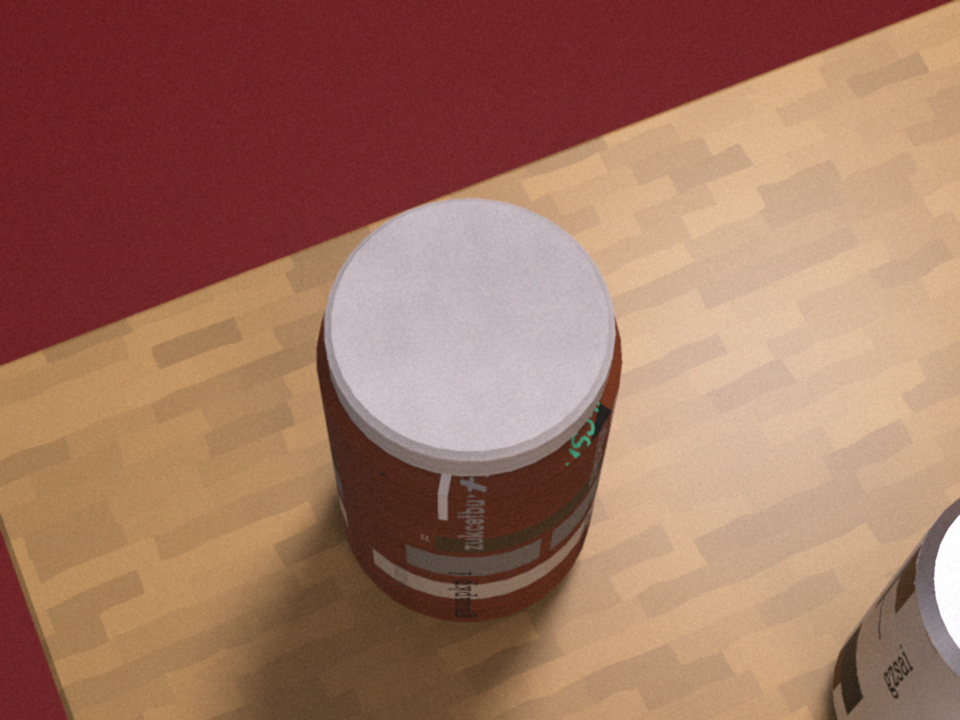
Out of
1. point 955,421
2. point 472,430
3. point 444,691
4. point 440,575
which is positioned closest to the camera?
point 472,430

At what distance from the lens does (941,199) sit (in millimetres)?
655

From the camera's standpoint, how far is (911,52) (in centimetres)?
68.2

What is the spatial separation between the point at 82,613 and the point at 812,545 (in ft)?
0.809

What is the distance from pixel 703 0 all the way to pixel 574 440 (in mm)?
1294

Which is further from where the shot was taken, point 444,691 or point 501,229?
point 444,691

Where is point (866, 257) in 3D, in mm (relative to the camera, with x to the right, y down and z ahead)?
(142, -38, 645)

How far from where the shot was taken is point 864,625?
1.764ft

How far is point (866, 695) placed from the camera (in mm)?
532

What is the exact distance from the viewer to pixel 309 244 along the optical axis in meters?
1.584

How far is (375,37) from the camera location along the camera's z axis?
1677 millimetres

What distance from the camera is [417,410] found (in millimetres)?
459

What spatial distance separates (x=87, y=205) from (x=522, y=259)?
1.184 m

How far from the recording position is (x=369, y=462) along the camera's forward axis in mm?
474

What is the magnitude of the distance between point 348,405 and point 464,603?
0.120 m

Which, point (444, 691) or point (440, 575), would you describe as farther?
point (444, 691)

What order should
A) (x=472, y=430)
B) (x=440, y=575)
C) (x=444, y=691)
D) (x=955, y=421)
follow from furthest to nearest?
(x=955, y=421)
(x=444, y=691)
(x=440, y=575)
(x=472, y=430)

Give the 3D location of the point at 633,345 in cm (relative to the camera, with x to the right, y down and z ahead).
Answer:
(5.5, -0.5, 62.9)

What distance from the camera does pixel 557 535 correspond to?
1.738ft

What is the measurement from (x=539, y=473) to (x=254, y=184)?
1.174 meters

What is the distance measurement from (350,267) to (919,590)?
0.175m

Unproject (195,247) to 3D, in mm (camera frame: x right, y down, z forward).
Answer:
(-256, -101, 1581)

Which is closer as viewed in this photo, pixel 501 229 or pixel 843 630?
pixel 501 229
